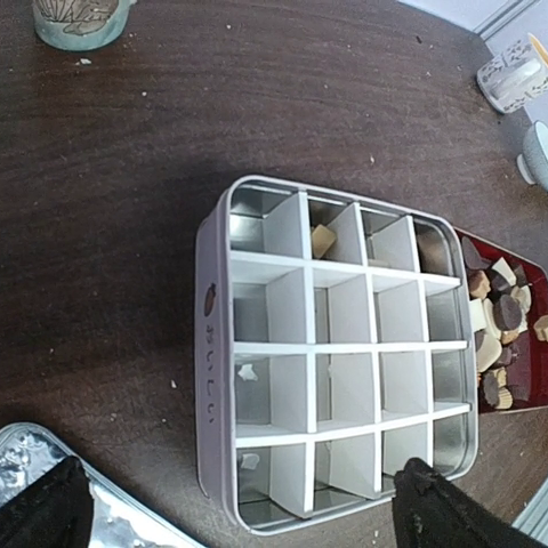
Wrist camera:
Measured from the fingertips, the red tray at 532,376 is 432 mm away.
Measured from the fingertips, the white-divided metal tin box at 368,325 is 145 mm away.
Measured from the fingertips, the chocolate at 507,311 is 323 mm away.
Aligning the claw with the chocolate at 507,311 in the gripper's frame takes 246 mm right and 58 mm down.
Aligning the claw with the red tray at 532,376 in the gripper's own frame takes 340 mm right and 155 mm down.
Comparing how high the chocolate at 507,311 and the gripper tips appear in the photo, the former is higher.
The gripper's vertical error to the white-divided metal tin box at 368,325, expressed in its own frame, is 23 mm down.
